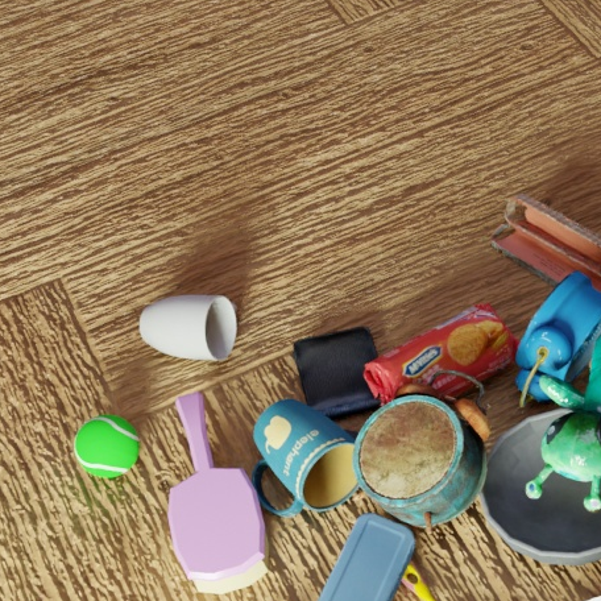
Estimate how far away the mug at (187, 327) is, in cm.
135.1
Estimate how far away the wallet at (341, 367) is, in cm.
130.9
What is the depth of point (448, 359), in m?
1.226
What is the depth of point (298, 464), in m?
1.179
